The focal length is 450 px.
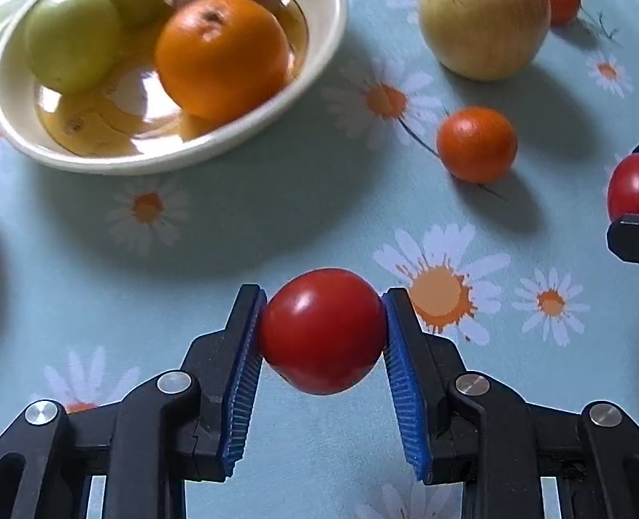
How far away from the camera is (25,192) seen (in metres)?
0.19

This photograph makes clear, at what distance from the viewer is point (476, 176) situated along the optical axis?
0.18 m

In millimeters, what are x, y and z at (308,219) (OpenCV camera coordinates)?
(-4, -17, 190)

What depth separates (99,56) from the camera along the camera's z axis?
7.27 inches

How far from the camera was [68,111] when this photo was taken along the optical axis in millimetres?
202

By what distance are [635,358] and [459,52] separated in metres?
0.17

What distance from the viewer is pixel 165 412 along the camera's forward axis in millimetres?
76

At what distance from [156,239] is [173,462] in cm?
13.2

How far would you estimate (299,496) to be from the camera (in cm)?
15.0

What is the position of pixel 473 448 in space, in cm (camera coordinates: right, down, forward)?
(2.7, 3.5, 7.2)

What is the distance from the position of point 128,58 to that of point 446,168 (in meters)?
0.18

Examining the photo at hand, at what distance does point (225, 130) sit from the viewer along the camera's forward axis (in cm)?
16.3

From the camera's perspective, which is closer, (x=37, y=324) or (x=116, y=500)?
(x=116, y=500)

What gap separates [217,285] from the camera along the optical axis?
0.588 feet

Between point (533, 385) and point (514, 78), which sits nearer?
point (533, 385)

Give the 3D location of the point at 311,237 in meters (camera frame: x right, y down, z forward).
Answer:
(-0.003, -0.009, 0.188)

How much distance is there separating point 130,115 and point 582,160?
23.6 cm

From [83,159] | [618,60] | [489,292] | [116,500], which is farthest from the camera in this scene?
[618,60]

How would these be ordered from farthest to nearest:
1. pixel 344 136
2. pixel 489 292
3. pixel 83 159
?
1. pixel 344 136
2. pixel 489 292
3. pixel 83 159

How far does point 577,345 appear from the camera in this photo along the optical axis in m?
0.17

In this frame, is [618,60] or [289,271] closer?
[289,271]

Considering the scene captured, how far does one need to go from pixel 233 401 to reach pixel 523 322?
0.446 feet

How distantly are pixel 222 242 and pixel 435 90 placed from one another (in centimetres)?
13.4
